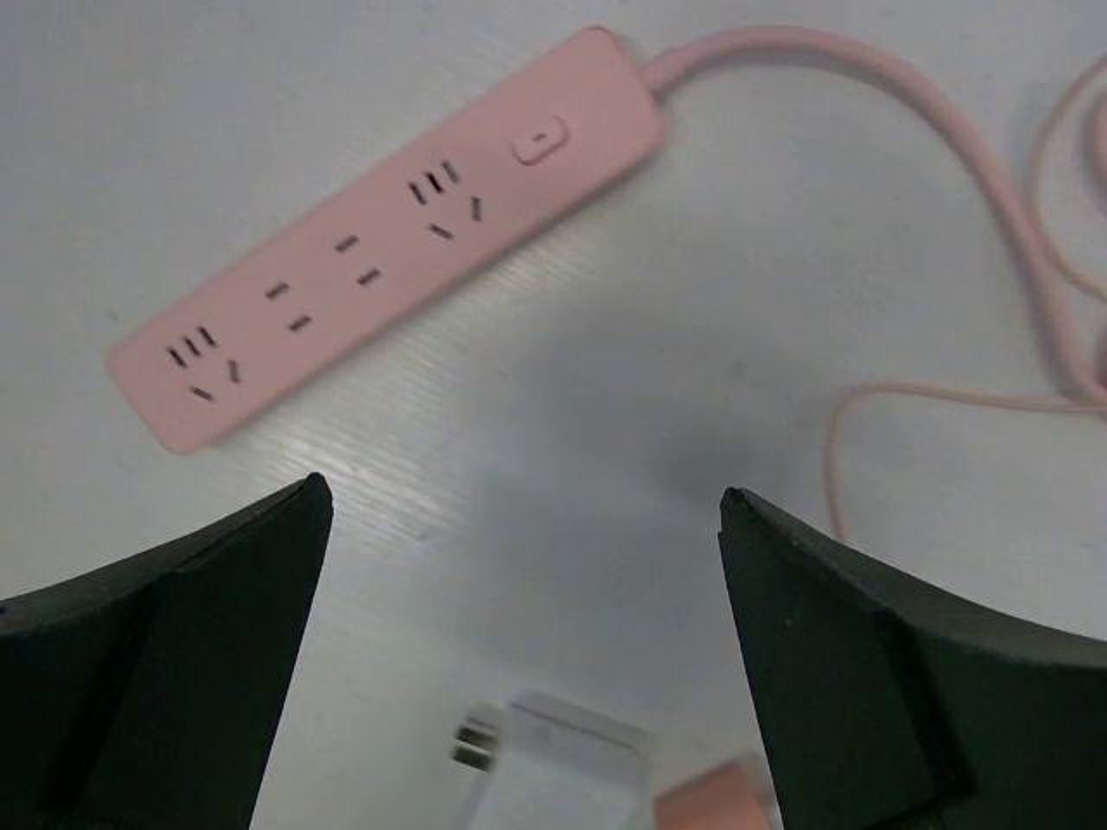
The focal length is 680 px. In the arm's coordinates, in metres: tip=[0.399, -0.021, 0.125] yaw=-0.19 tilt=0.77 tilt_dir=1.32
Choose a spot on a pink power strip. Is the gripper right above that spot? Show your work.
Pink power strip: pixel (559, 130)
Where the gripper would land: (519, 432)
Offset right in the image ~ 0.012 m
Offset up in the image ~ 0.103 m
Image right, in the arm's axes = (cos(yaw), sin(yaw)) = (cos(-0.19), sin(-0.19)) = (0.982, -0.189)
Image up, in the arm's axes = (-sin(yaw), cos(yaw)) = (0.189, 0.982)
Move = offset right * image right + offset up * image up = 0.012 * (0.982, -0.189) + 0.103 * (0.189, 0.982) = (0.031, 0.099) m
Goal = tip + move = (0.399, -0.021) + (0.031, 0.099) = (0.430, 0.078) m
Distance to move = sqrt(0.031**2 + 0.099**2) = 0.104 m
Lined up (within 0.02 m)? 0.104 >= 0.02, so no
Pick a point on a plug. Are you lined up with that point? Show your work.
Plug: pixel (563, 765)
Where the gripper would land: (519, 432)
Offset right in the image ~ 0.018 m
Offset up in the image ~ -0.124 m
Image right, in the arm's axes = (cos(yaw), sin(yaw)) = (cos(-0.19), sin(-0.19)) = (0.982, -0.189)
Image up, in the arm's axes = (-sin(yaw), cos(yaw)) = (0.189, 0.982)
Move = offset right * image right + offset up * image up = 0.018 * (0.982, -0.189) + (-0.124) * (0.189, 0.982) = (-0.006, -0.125) m
Goal = tip + move = (0.399, -0.021) + (-0.006, -0.125) = (0.393, -0.146) m
Distance to move = sqrt((-0.006)**2 + (-0.125)**2) = 0.125 m
Lined up (within 0.02 m)? 0.125 >= 0.02, so no
